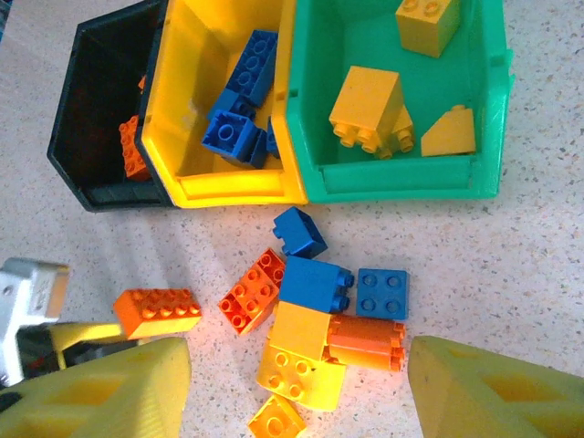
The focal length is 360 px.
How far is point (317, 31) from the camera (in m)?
0.245
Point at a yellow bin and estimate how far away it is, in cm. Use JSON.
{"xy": [205, 34], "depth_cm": 32.5}
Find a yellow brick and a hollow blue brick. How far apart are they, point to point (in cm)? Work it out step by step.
Yellow brick: at (429, 23), depth: about 24.0 cm
Hollow blue brick: at (297, 228), depth: about 25.5 cm
Offset across the image: about 16.6 cm
Depth offset = 25.5 - 24.0 = 1.5 cm
Total distance = sqrt(offset across the image^2 + depth offset^2) = sqrt(16.6^2 + 1.5^2) = 16.7 cm
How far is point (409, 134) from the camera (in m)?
0.238
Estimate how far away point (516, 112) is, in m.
0.242
